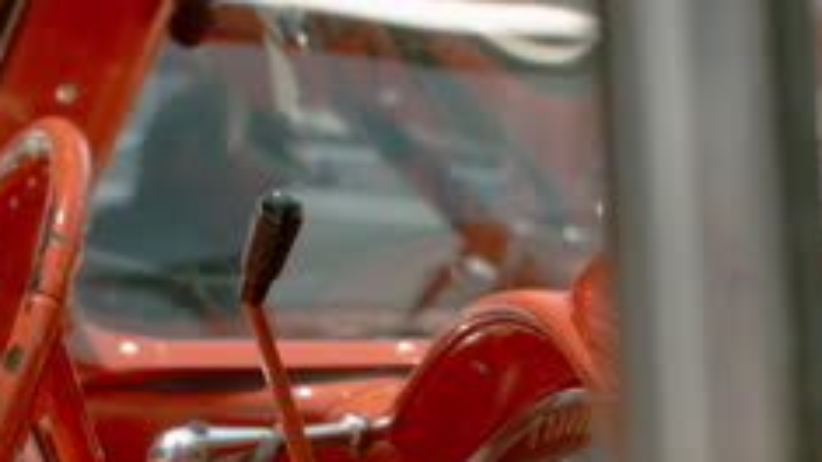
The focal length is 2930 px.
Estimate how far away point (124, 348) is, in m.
1.941
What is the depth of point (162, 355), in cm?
193.8
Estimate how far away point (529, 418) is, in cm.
151.5
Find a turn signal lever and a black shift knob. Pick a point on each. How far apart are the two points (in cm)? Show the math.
Turn signal lever: pixel (278, 376), depth ≈ 151.4 cm
Black shift knob: pixel (271, 243), depth ≈ 146.9 cm
Difference in the image plane ≈ 6.5 cm
Depth difference = 151.4 - 146.9 = 4.5 cm
Total distance = √(difference in the image plane² + depth difference²) = √(6.5² + 4.5²) = 7.9 cm
